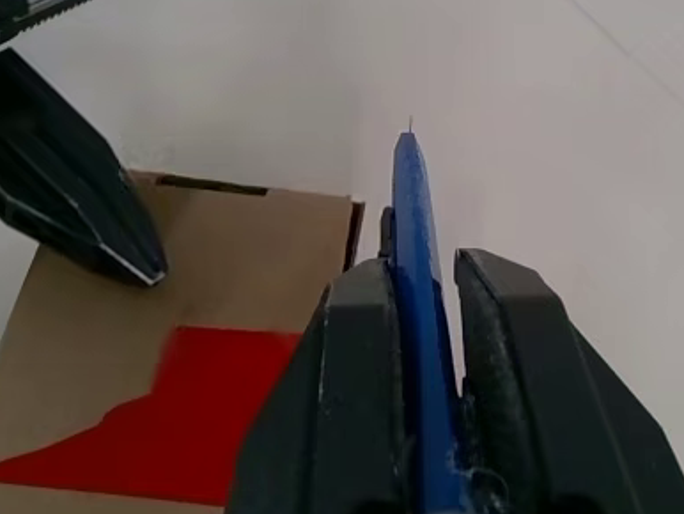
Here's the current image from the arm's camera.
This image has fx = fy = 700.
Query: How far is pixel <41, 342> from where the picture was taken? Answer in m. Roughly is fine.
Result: Around 0.18 meters.
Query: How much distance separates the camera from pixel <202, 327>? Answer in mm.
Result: Around 178 millimeters.
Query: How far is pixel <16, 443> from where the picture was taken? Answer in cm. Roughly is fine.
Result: Around 16 centimeters.
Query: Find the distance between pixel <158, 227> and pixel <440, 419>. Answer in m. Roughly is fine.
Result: Around 0.14 meters.
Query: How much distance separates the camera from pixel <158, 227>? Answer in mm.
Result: Around 191 millimeters.
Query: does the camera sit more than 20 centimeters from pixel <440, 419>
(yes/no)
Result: No.
